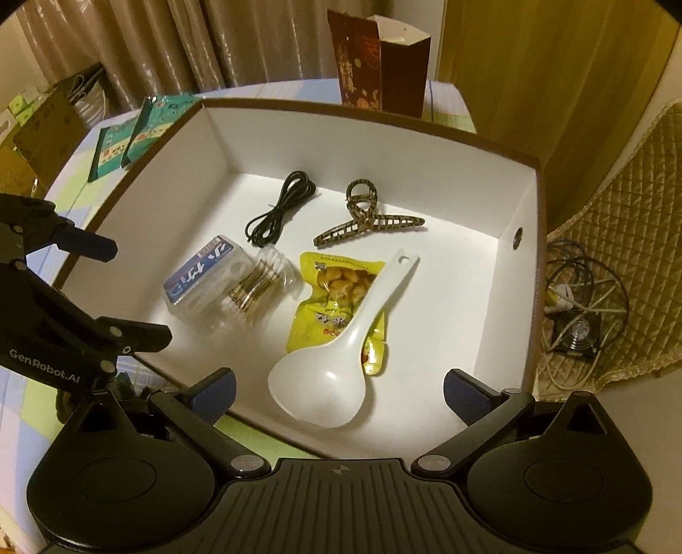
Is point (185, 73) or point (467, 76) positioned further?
point (185, 73)

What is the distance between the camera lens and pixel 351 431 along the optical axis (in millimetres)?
214

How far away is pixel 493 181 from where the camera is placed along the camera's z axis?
22.2 cm

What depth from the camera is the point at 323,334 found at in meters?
0.24

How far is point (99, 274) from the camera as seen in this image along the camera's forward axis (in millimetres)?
212

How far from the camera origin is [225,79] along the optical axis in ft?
3.44

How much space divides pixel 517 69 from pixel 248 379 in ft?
1.89

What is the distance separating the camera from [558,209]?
2.059 feet

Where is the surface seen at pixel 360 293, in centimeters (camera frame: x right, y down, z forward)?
(1.7, -0.2, 25.6)

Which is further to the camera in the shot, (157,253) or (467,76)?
(467,76)

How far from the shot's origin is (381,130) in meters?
0.23

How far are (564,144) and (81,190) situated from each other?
0.89 metres

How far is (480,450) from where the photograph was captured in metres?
0.06

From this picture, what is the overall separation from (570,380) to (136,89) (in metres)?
1.82

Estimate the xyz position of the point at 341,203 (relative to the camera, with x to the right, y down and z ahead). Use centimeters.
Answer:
(0.3, -9.1, 30.5)

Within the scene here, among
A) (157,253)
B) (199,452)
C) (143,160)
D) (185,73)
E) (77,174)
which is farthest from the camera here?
(185,73)

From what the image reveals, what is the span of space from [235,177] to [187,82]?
115.7 centimetres

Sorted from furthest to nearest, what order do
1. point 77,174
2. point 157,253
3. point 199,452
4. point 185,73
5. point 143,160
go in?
point 185,73 → point 77,174 → point 157,253 → point 143,160 → point 199,452

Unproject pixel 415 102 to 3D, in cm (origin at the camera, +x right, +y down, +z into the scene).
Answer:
(8.7, -22.0, 30.7)

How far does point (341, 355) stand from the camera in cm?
23.5

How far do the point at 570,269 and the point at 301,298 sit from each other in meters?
0.63

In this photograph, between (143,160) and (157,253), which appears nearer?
(143,160)

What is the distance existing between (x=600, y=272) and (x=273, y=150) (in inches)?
25.12
